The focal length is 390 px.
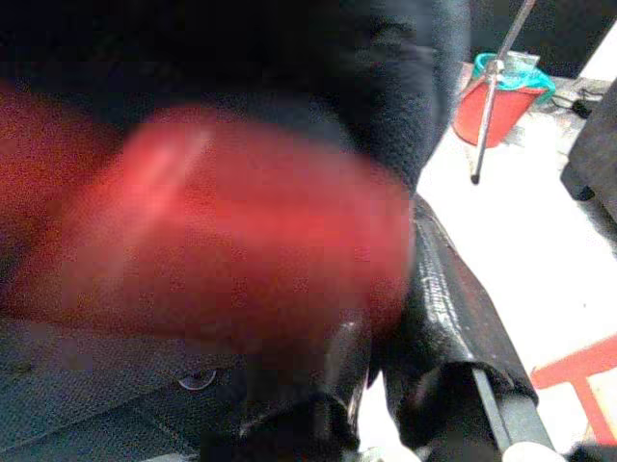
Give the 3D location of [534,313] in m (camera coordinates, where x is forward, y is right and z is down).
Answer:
(0.928, 0.533, 0.205)

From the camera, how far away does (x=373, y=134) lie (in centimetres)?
6.5

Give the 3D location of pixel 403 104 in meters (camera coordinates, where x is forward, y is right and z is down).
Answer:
(0.064, 0.015, -0.020)

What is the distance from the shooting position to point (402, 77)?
0.209 ft

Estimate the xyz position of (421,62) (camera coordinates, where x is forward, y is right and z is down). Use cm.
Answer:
(6.4, 1.8, -2.7)

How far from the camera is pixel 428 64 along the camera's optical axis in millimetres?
65

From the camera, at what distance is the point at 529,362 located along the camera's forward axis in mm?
856

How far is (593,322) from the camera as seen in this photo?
0.935 metres

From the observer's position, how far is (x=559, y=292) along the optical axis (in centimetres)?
97.4

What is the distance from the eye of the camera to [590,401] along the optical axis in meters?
0.730

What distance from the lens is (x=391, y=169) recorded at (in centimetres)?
6.4

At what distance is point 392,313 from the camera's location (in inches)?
2.40
